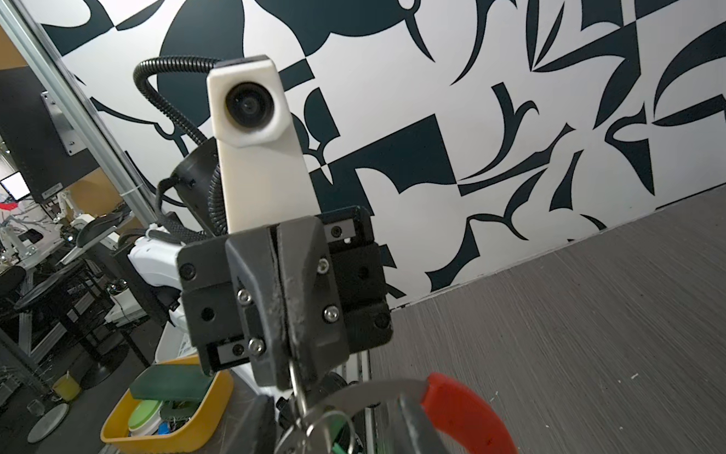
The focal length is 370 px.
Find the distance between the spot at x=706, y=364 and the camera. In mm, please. 464 millimeters.
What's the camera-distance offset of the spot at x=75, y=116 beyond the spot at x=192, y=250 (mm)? 416 millimeters.
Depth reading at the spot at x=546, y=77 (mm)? 623 millimeters.
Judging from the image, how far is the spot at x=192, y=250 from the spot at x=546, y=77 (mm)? 643 millimeters.
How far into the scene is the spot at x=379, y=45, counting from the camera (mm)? 580 millimeters.
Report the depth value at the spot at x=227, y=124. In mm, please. 160 millimeters.
